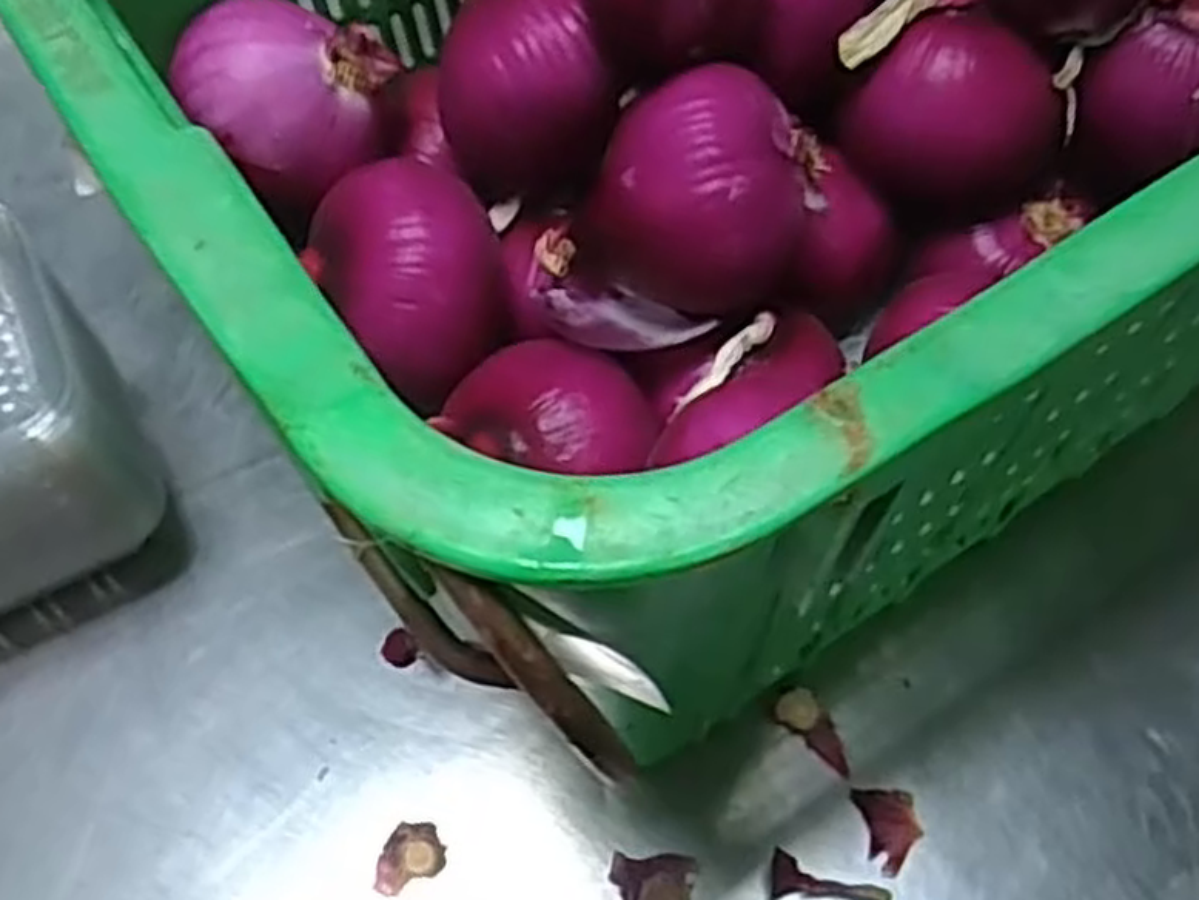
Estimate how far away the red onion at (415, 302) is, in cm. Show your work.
Endpoints: (347, 172), (482, 359)
Real size ≈ 9.8 cm
Size in pixels = √((482 − 347)² + (359 − 172)²) = 231 px
Focal length ≈ 1130 px
Depth = focal length × real size / size in pixels = 1130 × 9.8 / 231 = 47.9 cm
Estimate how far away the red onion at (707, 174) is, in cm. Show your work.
Endpoints: (707, 63), (707, 315)
Real size ≈ 10.1 cm
Size in pixels = 315 − 63 = 252 px
Depth = focal length × real size / size in pixels = 1130 × 10.1 / 252 = 45.3 cm
